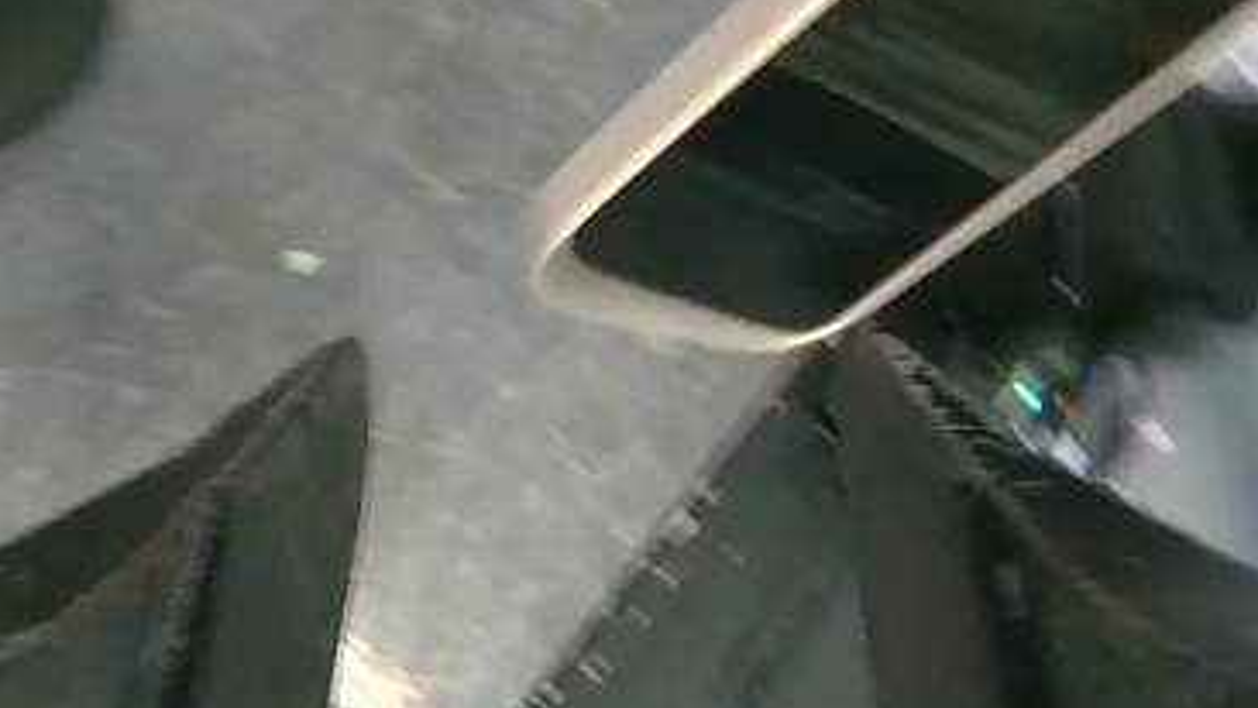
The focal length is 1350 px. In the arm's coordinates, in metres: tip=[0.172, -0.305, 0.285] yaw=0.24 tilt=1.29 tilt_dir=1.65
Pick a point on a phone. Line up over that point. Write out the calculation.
Phone: pixel (988, 12)
Where the gripper would land: (124, 585)
Offset right in the picture: about 0.057 m
Offset up in the picture: about 0.058 m
Picture right, in the arm's axes = (cos(yaw), sin(yaw)) = (cos(0.24), sin(0.24)) = (0.971, 0.238)
Picture up, in the arm's axes = (-sin(yaw), cos(yaw)) = (-0.238, 0.971)
Move = offset right * picture right + offset up * picture up = 0.057 * (0.971, 0.238) + 0.058 * (-0.238, 0.971) = (0.042, 0.070) m
Target = tip + move = (0.172, -0.305) + (0.042, 0.070) = (0.214, -0.235) m
Length of the move = sqrt(0.042^2 + 0.070^2) = 0.082 m
Lined up to begin with (within 0.02 m)? 0.082 >= 0.02, so no
